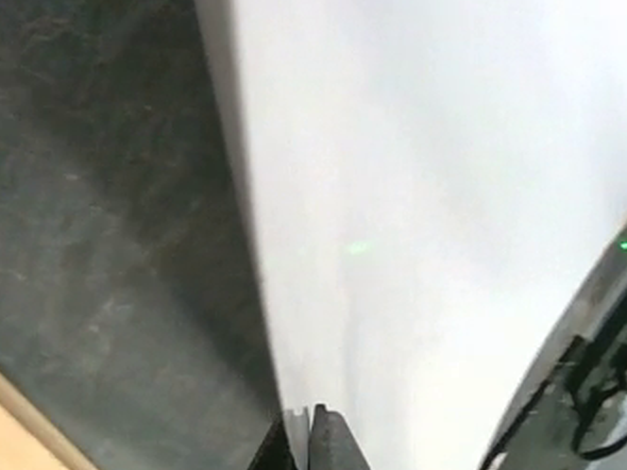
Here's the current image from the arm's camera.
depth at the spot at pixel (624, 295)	46.4 centimetres
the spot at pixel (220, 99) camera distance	22.4 centimetres
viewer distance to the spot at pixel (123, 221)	21.7 centimetres
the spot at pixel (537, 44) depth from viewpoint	30.9 centimetres
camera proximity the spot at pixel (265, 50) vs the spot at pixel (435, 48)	The spot at pixel (265, 50)
